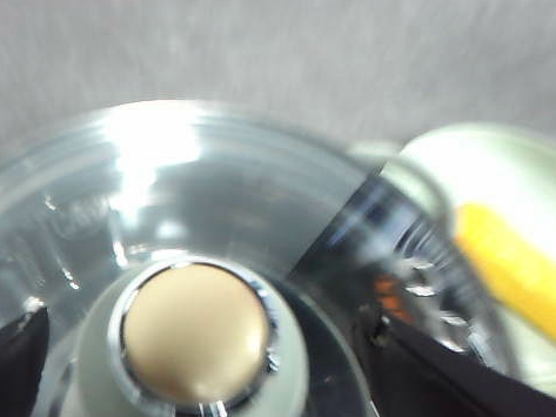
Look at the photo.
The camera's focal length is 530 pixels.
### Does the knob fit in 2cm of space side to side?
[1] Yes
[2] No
[2] No

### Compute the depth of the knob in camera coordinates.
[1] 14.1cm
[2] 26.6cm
[1] 14.1cm

